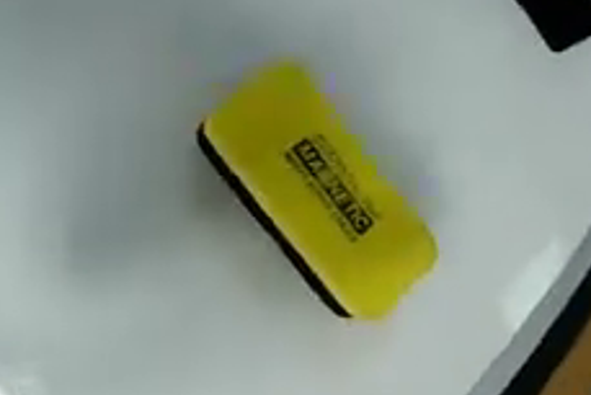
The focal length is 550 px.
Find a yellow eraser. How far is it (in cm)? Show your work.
Position in the image: (277, 135)
Opposite edges: (237, 90), (401, 299)
Apparent span = sqrt((401 - 237)^2 + (299 - 90)^2) = 266 px
Actual span ≈ 10.9 cm
Distance from the camera = focal length * actual span / apparent span = 550 * 10.9 / 266 = 22.5 cm
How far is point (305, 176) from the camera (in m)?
0.217
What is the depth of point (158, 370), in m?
0.203
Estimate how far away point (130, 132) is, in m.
0.223
